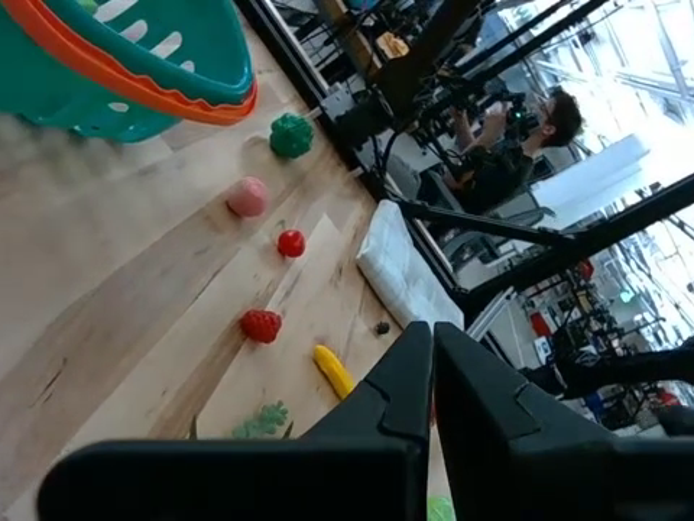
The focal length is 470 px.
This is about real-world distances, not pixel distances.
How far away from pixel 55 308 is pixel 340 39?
5.463 feet

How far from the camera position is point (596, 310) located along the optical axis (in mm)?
4404

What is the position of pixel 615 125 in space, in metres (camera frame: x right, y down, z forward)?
(2.510, -1.269, 4.136)

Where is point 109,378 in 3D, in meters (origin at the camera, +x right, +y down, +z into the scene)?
(-0.118, 0.059, 0.246)

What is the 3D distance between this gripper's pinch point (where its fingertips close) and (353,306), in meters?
0.403

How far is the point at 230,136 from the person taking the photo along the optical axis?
1.557 feet

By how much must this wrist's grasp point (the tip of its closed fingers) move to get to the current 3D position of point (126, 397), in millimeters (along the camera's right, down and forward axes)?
(-133, 49, 141)

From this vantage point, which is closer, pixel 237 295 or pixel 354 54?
pixel 237 295

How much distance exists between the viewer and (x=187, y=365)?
0.951 feet

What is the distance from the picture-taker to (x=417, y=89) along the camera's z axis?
686mm

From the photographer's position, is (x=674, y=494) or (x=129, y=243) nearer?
(x=674, y=494)

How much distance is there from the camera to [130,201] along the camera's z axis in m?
0.319

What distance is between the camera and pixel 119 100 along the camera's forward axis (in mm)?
271

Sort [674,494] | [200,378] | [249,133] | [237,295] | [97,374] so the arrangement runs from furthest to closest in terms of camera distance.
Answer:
[249,133]
[237,295]
[200,378]
[97,374]
[674,494]

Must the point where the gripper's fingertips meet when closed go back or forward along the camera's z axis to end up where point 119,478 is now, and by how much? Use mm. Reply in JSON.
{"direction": "back", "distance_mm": 72}

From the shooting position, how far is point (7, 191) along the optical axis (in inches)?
9.95

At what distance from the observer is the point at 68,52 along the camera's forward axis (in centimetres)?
20.9

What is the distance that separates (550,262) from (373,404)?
77.7 centimetres

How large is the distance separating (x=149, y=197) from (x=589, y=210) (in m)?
4.377

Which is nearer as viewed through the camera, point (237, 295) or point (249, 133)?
point (237, 295)

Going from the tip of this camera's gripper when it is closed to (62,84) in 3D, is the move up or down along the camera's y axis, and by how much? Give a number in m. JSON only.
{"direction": "up", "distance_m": 0.108}

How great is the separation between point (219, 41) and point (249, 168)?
14.9 cm

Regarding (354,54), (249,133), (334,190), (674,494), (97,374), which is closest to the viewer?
(674,494)

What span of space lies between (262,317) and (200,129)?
19.3 centimetres

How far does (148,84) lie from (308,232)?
0.279 metres

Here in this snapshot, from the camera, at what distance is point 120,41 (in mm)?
224

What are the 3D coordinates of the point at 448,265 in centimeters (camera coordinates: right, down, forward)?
(19.8, 1.0, 88.8)
